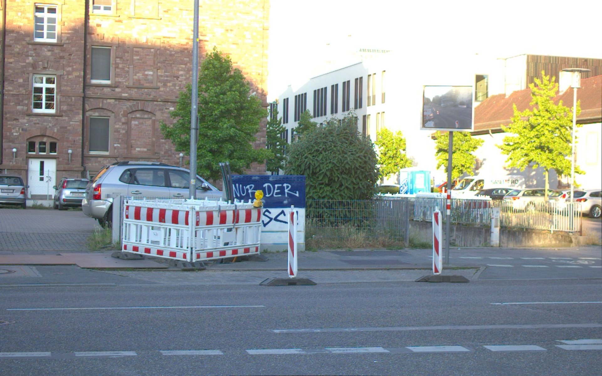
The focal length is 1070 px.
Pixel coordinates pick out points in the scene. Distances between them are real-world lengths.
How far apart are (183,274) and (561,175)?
54139 millimetres

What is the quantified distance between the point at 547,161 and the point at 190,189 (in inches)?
1917

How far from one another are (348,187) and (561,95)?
1462 inches

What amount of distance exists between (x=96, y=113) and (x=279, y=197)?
122 feet

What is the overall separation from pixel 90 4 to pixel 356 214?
35631mm

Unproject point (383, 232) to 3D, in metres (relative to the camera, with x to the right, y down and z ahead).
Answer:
(1.96, 1.10, 24.79)

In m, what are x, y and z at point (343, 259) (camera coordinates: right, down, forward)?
(0.87, 1.47, 21.08)

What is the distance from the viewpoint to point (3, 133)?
188 feet

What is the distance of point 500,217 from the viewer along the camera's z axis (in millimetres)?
34466

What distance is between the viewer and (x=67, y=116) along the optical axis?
2253 inches

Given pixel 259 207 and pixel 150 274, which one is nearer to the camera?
pixel 150 274

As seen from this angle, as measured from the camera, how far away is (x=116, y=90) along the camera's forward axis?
58461 mm

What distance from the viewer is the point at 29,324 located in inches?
411

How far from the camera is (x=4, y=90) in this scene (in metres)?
56.8

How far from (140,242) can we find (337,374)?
41.6 ft

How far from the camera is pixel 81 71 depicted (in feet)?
188

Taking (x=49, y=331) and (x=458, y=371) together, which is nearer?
(x=458, y=371)

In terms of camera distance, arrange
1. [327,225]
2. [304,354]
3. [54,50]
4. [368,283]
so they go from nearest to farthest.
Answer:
[304,354]
[368,283]
[327,225]
[54,50]

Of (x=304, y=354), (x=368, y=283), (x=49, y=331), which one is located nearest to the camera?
(x=304, y=354)

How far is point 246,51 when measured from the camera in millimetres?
60374

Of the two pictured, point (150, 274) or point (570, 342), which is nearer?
point (570, 342)

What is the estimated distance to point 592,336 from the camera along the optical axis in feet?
33.9

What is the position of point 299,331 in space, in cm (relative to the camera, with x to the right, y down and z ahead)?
(0, 142, 1046)
